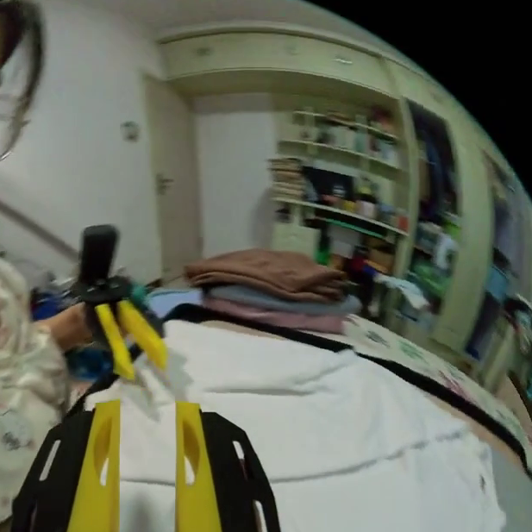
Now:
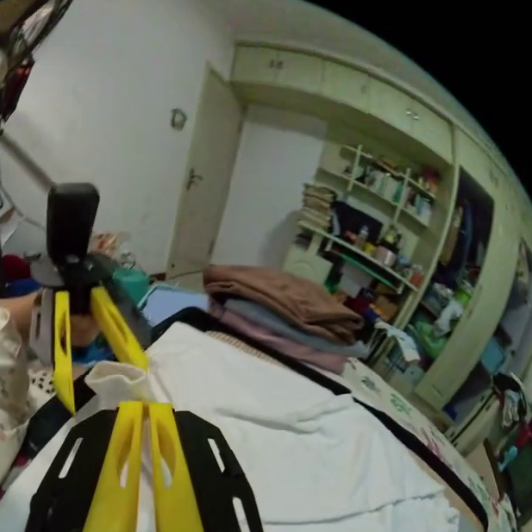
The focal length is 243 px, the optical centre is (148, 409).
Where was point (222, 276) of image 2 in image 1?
[200, 268]
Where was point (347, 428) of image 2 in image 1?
[351, 382]
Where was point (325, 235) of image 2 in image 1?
[303, 204]
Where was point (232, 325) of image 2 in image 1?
[224, 311]
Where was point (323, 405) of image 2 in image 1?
[323, 365]
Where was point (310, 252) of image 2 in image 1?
[294, 224]
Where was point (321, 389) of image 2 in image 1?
[320, 350]
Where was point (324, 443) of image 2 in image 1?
[329, 400]
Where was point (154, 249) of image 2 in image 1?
[144, 259]
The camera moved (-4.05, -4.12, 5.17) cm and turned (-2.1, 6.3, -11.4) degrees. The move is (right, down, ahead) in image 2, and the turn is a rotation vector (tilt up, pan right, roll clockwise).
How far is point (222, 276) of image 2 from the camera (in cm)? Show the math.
Match in image 1: (200, 268)
Lens distortion: too large to triangulate
Depth ≈ 70.7 cm
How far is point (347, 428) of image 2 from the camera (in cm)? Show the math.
Match in image 1: (351, 382)
Lens distortion: too large to triangulate
Depth ≈ 52.3 cm
